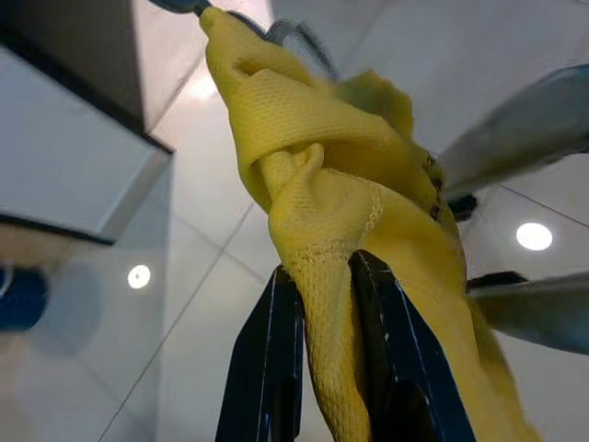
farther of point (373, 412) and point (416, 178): point (416, 178)
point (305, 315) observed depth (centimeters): 8.2
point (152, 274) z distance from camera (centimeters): 104.5
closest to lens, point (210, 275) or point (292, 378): point (292, 378)
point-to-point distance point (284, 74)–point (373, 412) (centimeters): 11.6
